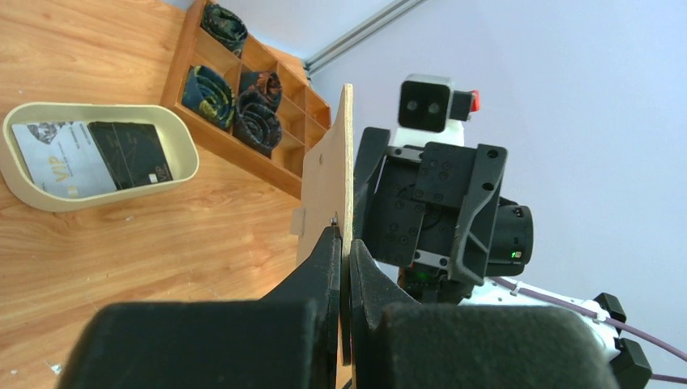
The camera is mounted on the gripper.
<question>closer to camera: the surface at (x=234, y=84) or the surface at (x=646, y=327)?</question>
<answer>the surface at (x=234, y=84)</answer>
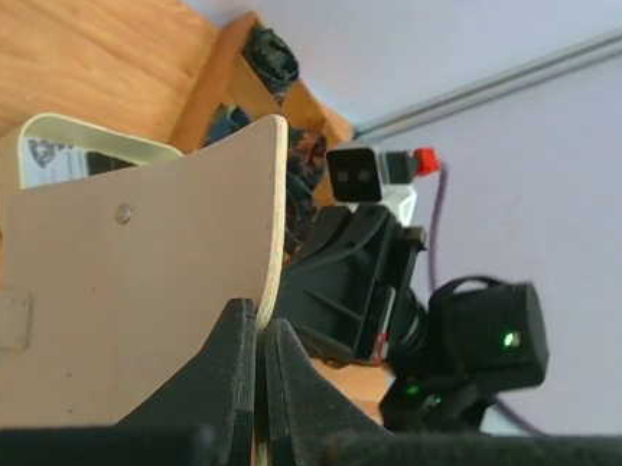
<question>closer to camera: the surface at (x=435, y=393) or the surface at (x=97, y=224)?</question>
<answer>the surface at (x=97, y=224)</answer>
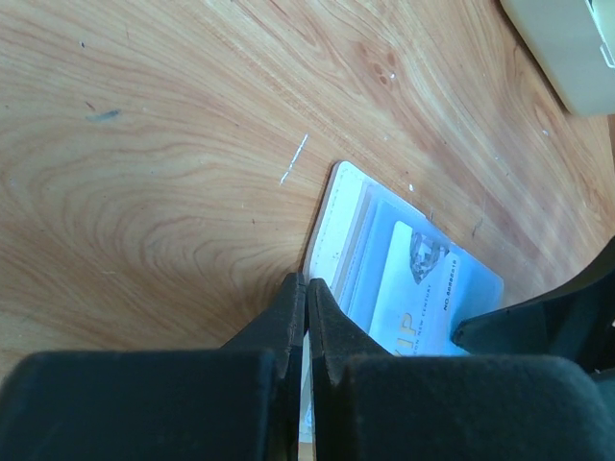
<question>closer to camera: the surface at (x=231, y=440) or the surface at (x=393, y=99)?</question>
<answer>the surface at (x=231, y=440)</answer>
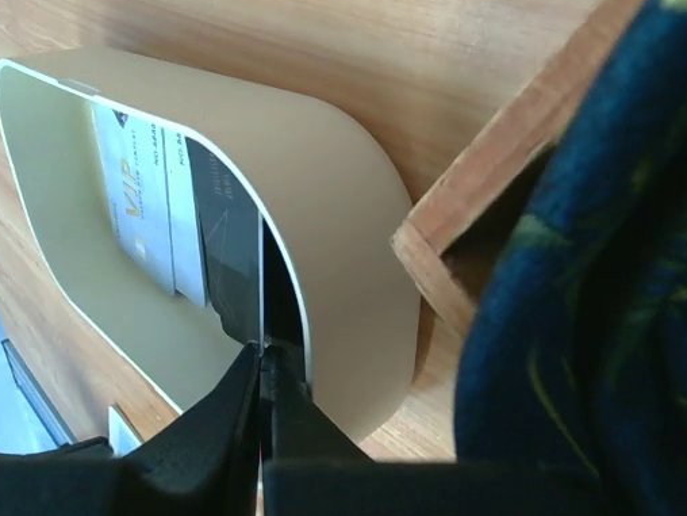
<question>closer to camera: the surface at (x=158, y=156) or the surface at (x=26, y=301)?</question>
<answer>the surface at (x=158, y=156)</answer>
